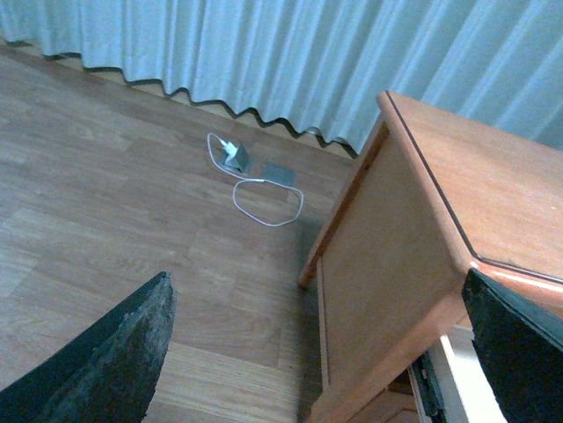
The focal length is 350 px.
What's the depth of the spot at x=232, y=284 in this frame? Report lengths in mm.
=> Approx. 870 mm
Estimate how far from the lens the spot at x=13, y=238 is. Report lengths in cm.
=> Approx. 78.4 cm
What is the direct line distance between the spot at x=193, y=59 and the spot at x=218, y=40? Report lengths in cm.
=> Approx. 13.8 cm
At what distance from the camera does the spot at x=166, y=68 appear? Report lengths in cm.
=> Approx. 145.7 cm
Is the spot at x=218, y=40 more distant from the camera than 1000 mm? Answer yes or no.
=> Yes
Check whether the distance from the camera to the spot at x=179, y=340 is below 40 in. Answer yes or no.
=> Yes
